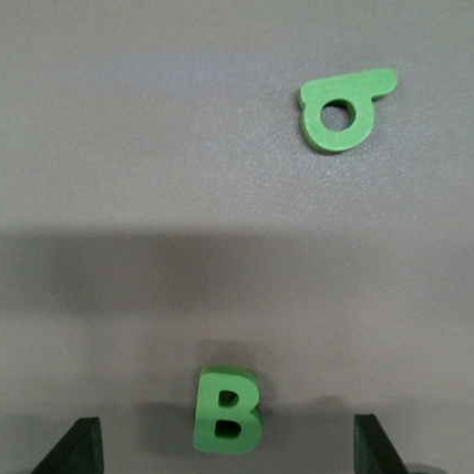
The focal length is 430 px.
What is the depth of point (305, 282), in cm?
15.7
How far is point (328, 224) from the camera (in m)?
0.155
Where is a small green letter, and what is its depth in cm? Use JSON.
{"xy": [228, 425], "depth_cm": 16.1}
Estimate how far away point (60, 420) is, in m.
0.161
